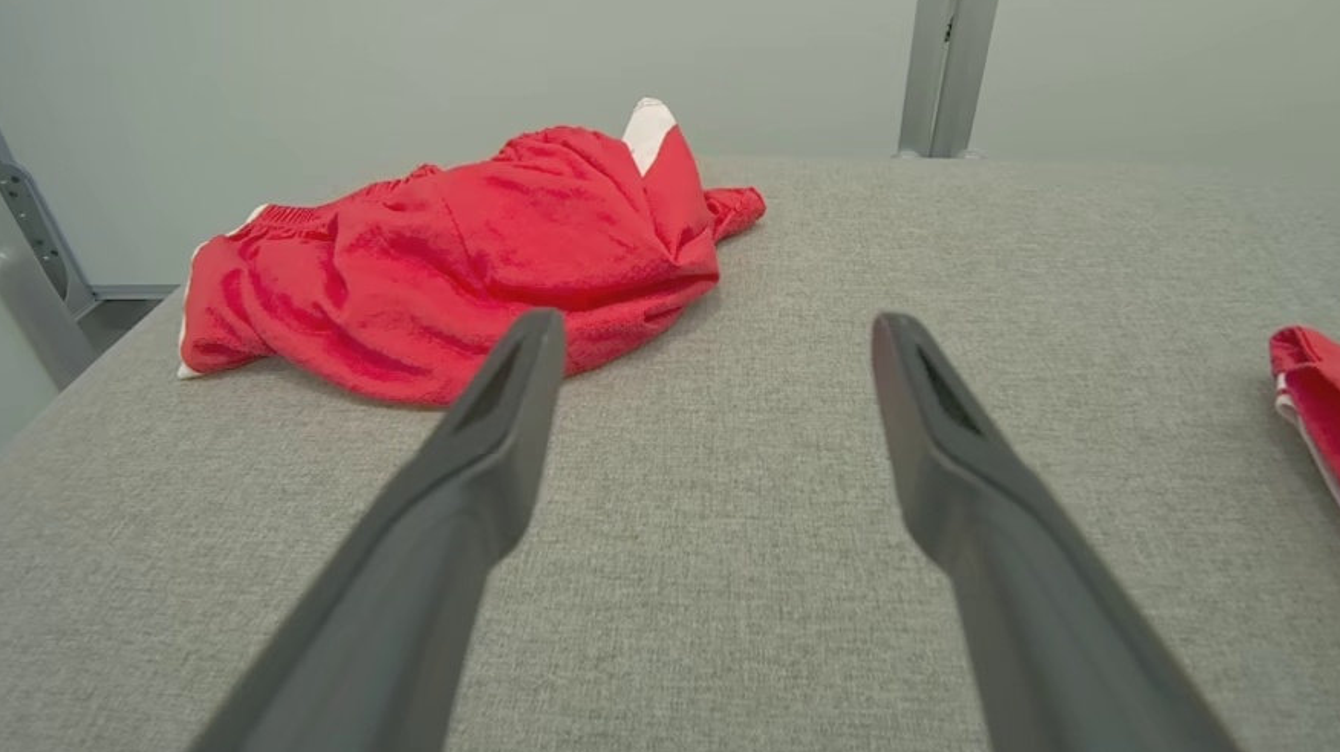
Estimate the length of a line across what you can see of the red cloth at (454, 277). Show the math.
Physical size ≈ 25.4 cm
Endpoints: (181, 346), (763, 200)
Apparent size = √((763 − 181)² + (346 − 200)²) = 600 px
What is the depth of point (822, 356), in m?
0.284
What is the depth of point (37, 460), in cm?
27.2
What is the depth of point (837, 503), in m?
0.230
